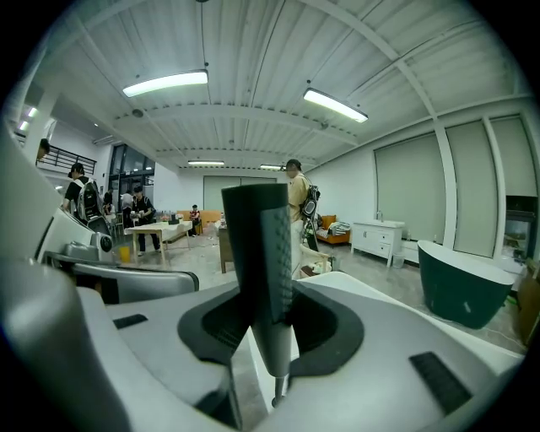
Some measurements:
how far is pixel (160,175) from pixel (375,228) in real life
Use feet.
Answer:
22.8
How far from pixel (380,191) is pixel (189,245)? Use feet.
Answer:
16.1
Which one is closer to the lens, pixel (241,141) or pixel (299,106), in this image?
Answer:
pixel (299,106)
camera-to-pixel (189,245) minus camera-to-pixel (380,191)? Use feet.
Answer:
1.4
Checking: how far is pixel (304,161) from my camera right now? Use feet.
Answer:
14.2
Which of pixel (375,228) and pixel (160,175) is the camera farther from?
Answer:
pixel (160,175)
